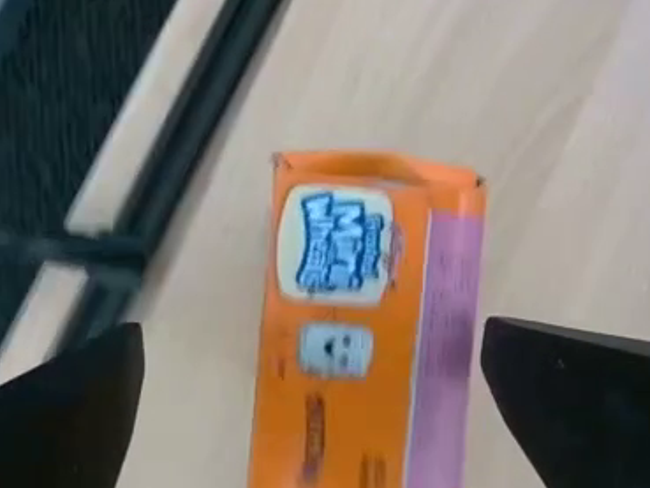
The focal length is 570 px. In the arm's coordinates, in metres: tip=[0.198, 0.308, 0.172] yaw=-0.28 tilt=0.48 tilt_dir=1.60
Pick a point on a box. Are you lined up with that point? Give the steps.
Box: at (369, 340)
Where the gripper would land: (311, 348)
Error right in the image ≈ 0.011 m
Error up in the image ≈ 0.002 m
Image right, in the arm's axes = (cos(yaw), sin(yaw)) = (cos(-0.28), sin(-0.28)) = (0.961, -0.276)
Image up, in the arm's axes = (-sin(yaw), cos(yaw)) = (0.276, 0.961)
Move = error right × image right + error up × image up = 0.011 × (0.961, -0.276) + 0.002 × (0.276, 0.961) = (0.011, -0.001) m
Goal = tip + move = (0.198, 0.308) + (0.011, -0.001) = (0.209, 0.307) m
Length of the move = √(0.011² + (-0.001)²) = 0.011 m
Lined up (within 0.02 m)? 0.011 < 0.02, so yes
